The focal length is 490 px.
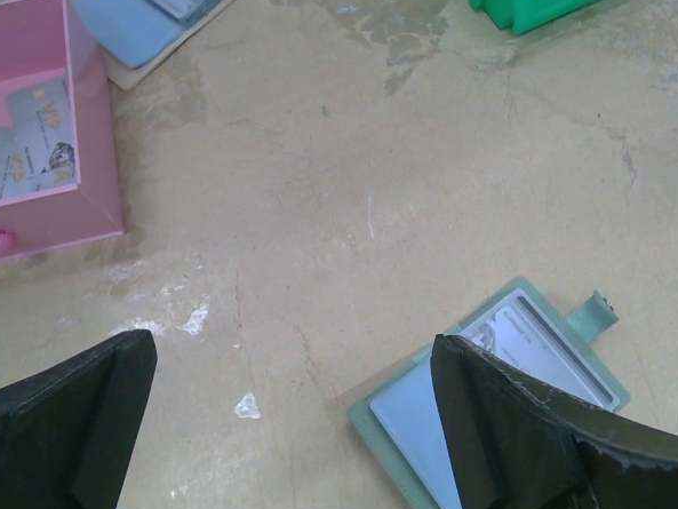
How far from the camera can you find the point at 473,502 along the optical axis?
11.2 cm

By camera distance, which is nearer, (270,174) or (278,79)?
(270,174)

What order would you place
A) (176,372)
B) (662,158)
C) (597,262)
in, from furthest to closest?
(662,158), (597,262), (176,372)

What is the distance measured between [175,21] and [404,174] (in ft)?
0.789

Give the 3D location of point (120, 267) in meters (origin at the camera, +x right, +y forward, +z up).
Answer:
(-0.161, 0.355, -0.009)

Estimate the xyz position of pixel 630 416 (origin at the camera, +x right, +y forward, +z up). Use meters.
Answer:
(0.189, 0.325, -0.105)

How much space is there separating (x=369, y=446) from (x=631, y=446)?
0.806 feet

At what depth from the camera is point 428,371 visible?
1.051 ft

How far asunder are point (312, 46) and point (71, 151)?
0.216 metres

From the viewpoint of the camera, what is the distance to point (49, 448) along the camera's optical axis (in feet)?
0.285

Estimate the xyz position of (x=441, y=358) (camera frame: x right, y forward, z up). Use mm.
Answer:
(29, 139, -29)

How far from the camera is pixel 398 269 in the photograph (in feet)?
1.169

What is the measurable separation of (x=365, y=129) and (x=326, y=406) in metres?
0.213

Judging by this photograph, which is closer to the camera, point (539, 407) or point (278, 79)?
point (539, 407)

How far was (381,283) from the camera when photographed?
13.89 inches

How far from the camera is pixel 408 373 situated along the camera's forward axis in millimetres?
317

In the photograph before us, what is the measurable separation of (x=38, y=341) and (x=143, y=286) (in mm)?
82

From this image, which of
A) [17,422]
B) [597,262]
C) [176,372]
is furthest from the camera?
[597,262]

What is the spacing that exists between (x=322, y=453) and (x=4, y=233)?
257 millimetres

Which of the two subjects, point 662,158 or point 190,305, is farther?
point 662,158

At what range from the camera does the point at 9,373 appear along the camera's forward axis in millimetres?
328

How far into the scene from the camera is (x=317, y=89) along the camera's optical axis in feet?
1.336

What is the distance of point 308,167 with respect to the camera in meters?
0.383
